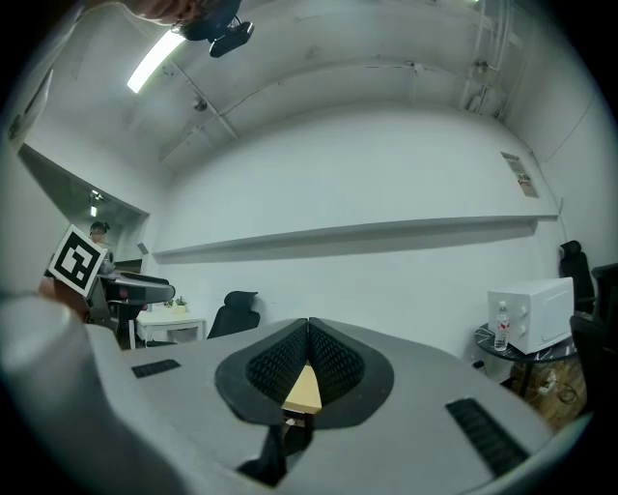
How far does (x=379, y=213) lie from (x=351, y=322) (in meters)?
0.743

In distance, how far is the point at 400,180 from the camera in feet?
2.960

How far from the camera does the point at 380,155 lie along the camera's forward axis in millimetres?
1007

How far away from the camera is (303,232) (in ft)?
3.387

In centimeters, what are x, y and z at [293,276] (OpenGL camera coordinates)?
(-12.3, -22.4, -109.1)

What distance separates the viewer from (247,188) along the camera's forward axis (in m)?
1.297

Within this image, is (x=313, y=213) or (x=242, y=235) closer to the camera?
(x=313, y=213)

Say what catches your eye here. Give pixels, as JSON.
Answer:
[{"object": "table", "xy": [304, 390]}]

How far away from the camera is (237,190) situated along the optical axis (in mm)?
1336

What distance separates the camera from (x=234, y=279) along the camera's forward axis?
1234 millimetres

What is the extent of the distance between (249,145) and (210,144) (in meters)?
0.875

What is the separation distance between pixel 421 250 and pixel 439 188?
48.4 cm

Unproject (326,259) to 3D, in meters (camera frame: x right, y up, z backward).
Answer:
(0.128, -0.095, -1.054)

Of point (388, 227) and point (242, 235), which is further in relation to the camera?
point (242, 235)

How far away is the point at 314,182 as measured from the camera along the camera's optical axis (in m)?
1.090

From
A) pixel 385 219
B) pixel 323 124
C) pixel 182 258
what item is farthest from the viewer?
pixel 182 258

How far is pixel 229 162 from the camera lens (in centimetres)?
158.2

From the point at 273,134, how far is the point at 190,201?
139.5 centimetres
